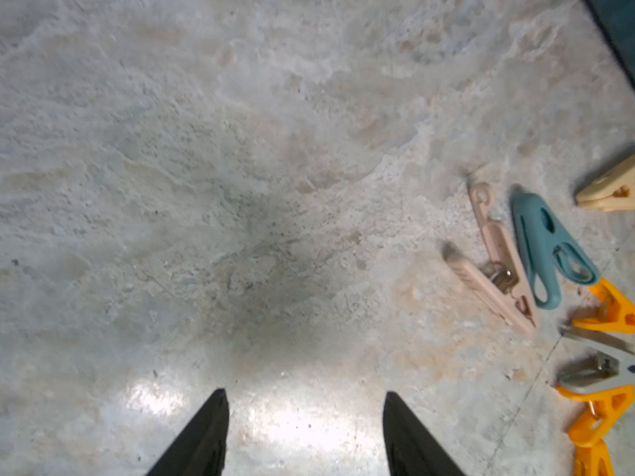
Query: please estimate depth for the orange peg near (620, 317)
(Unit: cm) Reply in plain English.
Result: Estimated at 16.0 centimeters.
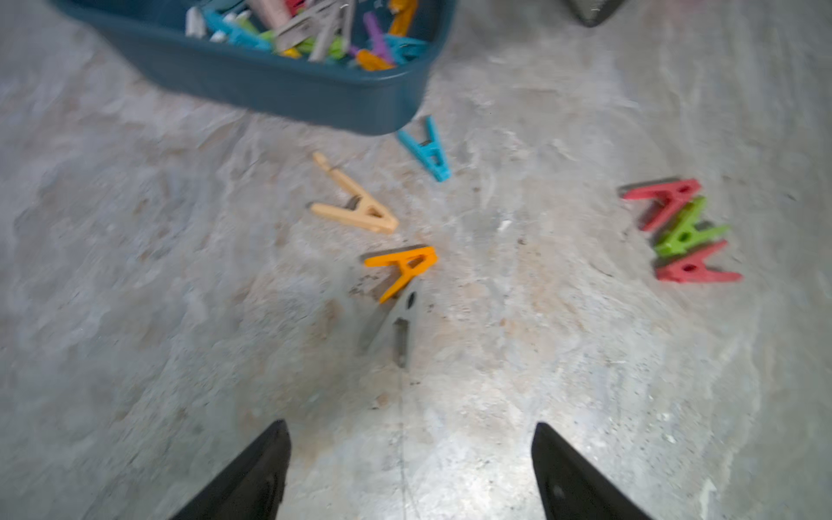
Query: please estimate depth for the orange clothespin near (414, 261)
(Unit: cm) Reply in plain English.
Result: Estimated at 20.1 centimeters.
